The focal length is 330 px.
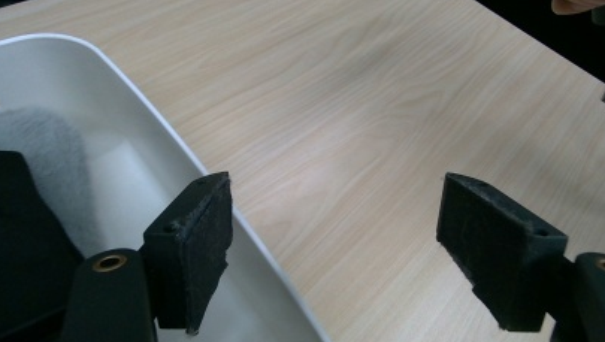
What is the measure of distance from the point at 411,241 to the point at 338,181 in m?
0.080

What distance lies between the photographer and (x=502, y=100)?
0.376 m

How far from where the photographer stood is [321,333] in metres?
0.137

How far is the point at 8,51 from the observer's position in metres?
0.197

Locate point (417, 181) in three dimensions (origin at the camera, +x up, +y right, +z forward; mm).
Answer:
(-10, 108, 301)

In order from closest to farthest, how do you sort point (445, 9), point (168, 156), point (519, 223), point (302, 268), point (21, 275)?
1. point (519, 223)
2. point (21, 275)
3. point (168, 156)
4. point (302, 268)
5. point (445, 9)

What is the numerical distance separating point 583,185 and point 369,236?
0.245m

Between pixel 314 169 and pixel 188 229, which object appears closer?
pixel 188 229

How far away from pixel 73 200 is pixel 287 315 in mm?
142

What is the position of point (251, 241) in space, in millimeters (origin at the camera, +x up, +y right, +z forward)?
(-34, -24, 157)

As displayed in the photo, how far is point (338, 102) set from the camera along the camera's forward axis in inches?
13.28

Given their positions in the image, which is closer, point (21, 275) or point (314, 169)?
point (21, 275)

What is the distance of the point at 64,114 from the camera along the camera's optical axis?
0.799 ft

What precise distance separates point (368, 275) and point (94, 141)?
0.246 meters

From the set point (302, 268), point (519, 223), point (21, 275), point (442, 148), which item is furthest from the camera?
point (442, 148)

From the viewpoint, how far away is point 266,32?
0.376 meters

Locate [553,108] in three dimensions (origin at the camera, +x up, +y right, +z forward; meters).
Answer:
(0.076, 0.302, 0.382)

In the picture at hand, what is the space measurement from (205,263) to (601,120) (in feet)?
1.641

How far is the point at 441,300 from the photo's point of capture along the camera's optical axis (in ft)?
0.816

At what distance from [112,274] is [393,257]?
0.233 metres

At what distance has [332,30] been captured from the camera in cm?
39.5

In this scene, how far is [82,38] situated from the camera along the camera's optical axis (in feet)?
1.095
